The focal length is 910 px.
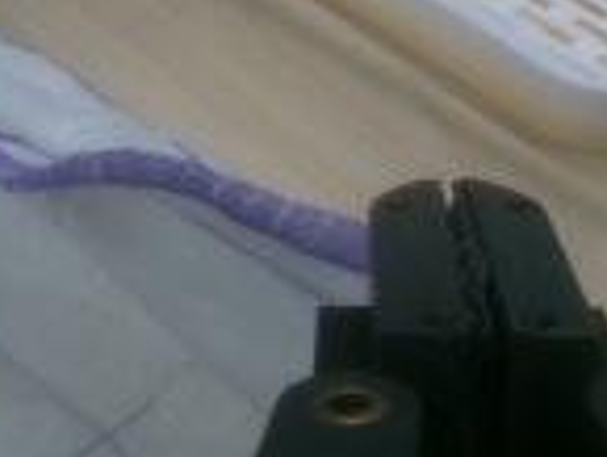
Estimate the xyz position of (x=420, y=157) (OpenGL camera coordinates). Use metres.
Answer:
(0.035, 0.021, -0.264)

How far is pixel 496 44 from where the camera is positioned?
0.26 m

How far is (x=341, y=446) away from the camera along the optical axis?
6.6 centimetres

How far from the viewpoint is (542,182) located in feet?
0.84

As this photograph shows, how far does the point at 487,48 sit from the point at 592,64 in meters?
0.03

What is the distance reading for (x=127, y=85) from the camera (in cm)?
28.7

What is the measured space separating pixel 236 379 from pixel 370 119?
0.09m

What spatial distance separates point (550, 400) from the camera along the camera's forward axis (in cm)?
7.6

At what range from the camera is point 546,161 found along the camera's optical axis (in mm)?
261

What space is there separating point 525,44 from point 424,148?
0.137 feet

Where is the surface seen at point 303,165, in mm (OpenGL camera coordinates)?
(0, 18, -264)

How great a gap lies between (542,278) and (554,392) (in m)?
0.01

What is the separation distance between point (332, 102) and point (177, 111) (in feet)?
0.15

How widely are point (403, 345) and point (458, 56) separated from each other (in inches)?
8.26

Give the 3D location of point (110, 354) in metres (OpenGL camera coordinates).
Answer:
(-0.047, -0.031, -0.231)

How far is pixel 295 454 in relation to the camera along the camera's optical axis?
6.5 centimetres

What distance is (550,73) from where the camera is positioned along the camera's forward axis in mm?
248

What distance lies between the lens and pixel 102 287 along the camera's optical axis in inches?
9.58
